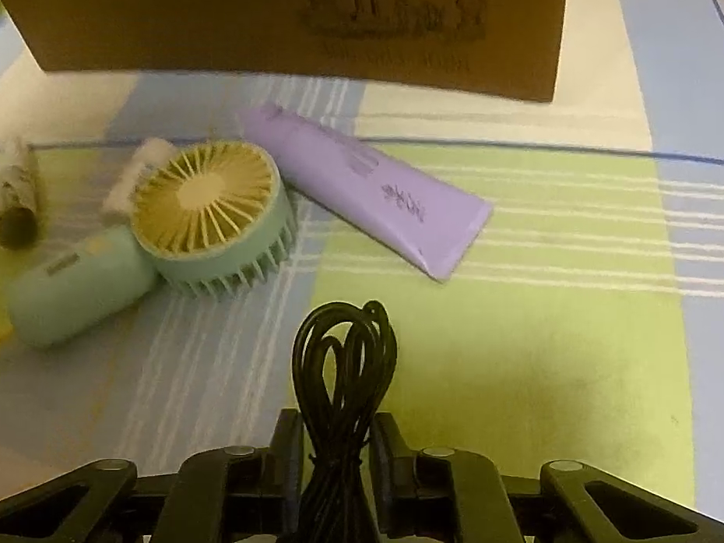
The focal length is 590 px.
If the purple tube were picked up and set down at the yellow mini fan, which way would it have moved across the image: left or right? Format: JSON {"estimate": "left"}
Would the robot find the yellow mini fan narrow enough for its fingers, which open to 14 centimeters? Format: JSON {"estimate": true}
